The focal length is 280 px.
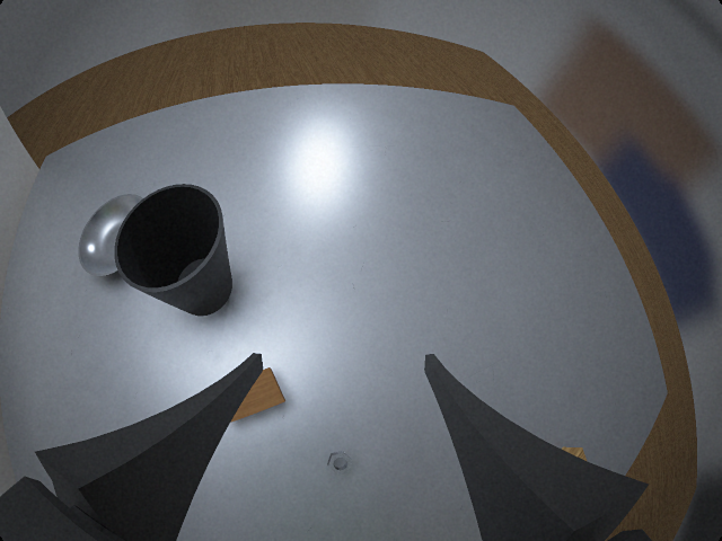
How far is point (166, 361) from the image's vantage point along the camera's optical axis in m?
0.213

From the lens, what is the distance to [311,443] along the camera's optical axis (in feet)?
0.702

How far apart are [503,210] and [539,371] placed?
250 millimetres

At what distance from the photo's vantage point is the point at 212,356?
0.227 meters

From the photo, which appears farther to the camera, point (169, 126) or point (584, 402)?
point (169, 126)

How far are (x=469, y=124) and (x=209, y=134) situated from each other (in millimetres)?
493

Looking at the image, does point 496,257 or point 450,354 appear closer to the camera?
point 450,354

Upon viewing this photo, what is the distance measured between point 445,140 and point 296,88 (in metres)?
0.291

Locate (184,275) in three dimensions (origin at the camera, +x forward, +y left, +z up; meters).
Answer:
(0.249, 0.182, -0.005)

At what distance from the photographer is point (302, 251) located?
294mm

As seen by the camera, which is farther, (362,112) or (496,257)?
(362,112)

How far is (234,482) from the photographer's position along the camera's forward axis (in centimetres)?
18.1

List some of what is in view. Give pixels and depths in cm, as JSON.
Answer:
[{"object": "block", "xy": [261, 396], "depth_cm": 20.6}, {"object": "nut", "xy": [344, 467], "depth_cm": 20.5}, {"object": "cup", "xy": [176, 249], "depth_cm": 22.9}, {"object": "bowl", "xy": [104, 234], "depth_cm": 23.9}]

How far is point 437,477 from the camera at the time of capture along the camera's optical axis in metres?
0.217

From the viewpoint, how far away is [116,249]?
149 millimetres

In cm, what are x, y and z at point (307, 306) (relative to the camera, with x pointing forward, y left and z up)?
(26.9, 5.3, -3.5)

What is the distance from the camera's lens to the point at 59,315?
189mm

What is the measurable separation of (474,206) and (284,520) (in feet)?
1.476
